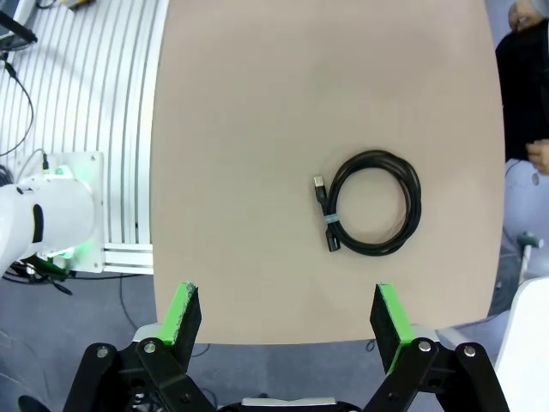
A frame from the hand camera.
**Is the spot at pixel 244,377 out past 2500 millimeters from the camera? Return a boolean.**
False

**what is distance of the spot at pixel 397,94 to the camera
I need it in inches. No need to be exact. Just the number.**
17

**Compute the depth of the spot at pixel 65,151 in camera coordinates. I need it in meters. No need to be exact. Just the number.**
0.54

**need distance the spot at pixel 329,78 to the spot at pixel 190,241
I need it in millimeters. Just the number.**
311

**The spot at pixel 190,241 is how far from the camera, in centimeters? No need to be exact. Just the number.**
43

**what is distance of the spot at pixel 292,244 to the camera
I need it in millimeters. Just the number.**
442

